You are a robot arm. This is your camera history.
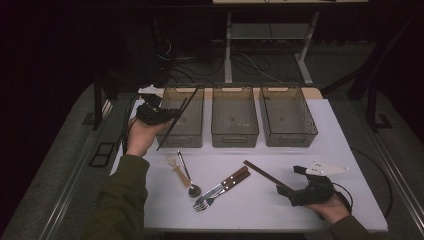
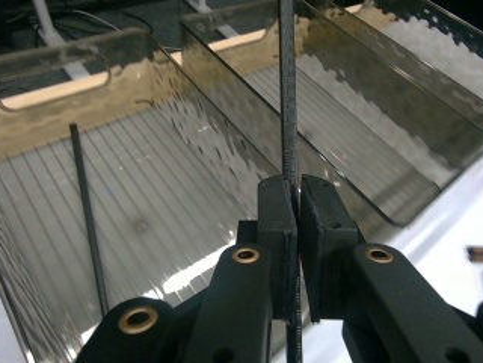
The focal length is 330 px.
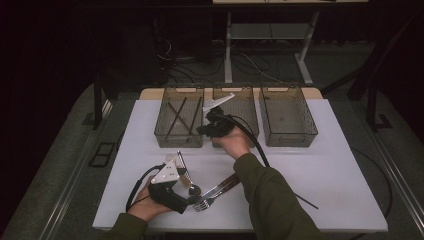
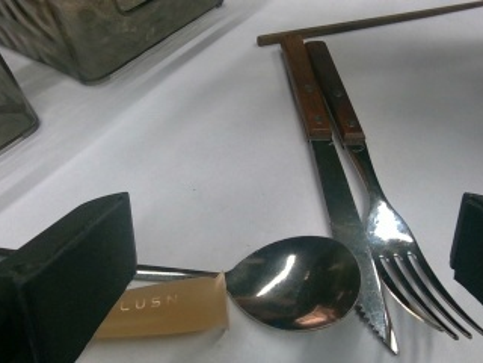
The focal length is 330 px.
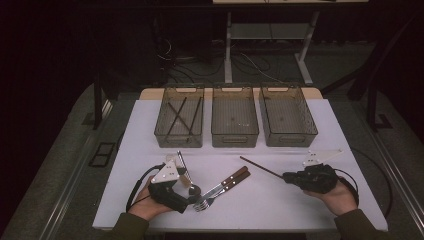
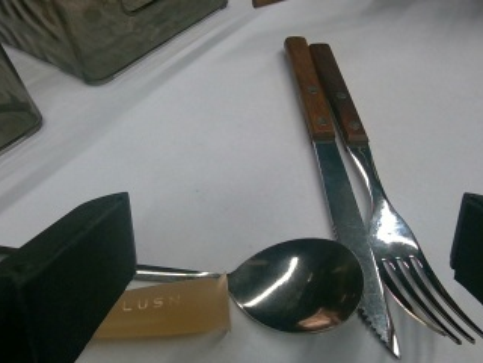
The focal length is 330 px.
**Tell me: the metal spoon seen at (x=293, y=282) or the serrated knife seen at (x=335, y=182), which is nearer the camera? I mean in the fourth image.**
The metal spoon

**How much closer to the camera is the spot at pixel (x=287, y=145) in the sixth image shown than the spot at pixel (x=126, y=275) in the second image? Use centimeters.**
5.1 cm

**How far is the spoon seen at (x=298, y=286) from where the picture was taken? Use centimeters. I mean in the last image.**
12.1 cm

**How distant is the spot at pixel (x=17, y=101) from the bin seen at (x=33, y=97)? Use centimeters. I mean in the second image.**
1.2 cm

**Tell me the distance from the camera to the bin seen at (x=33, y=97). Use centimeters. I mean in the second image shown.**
27.2 cm

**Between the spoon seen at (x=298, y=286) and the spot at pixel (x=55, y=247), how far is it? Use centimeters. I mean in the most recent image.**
8.4 cm

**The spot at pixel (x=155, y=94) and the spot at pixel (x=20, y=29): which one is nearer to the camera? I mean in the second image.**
The spot at pixel (x=155, y=94)

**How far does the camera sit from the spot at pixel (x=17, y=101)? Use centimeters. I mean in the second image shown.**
26.6 cm

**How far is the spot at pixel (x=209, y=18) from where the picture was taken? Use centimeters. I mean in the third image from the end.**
26.9 cm

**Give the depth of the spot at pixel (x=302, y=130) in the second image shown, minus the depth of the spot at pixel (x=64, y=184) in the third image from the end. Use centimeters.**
18.0 cm

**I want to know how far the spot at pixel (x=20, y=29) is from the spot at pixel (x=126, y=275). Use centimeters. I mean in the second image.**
162.6 cm

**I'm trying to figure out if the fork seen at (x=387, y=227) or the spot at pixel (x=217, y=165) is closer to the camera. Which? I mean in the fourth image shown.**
The fork seen at (x=387, y=227)

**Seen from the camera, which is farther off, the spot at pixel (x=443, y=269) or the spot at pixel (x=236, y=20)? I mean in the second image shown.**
The spot at pixel (x=236, y=20)

